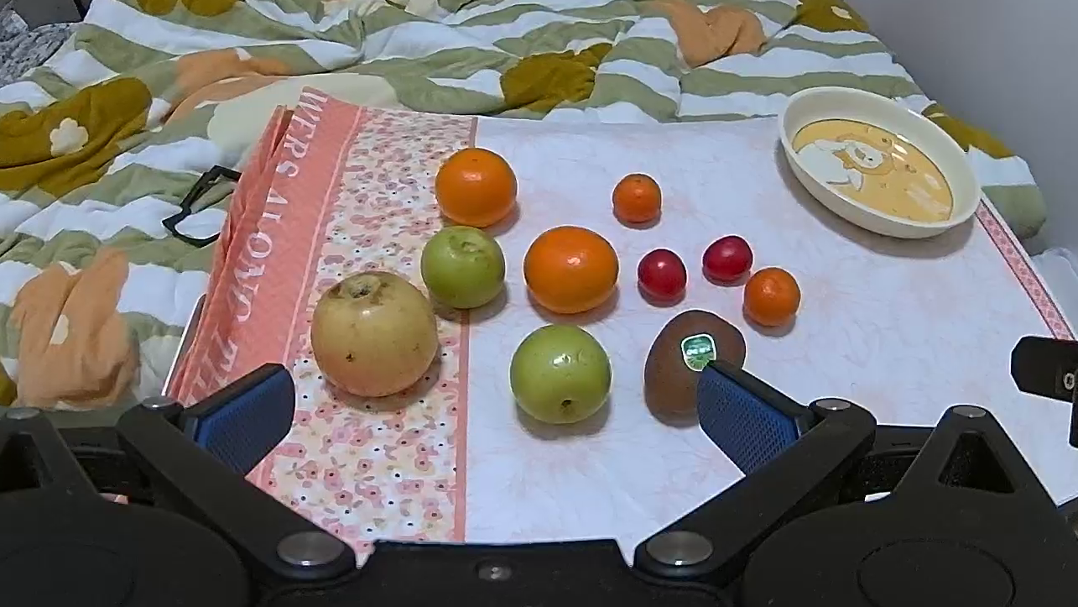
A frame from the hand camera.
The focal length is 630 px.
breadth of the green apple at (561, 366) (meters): 0.053
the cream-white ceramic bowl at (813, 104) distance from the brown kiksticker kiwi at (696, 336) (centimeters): 33.0
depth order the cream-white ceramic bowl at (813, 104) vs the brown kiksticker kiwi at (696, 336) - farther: cream-white ceramic bowl
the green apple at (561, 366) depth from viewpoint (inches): 12.5
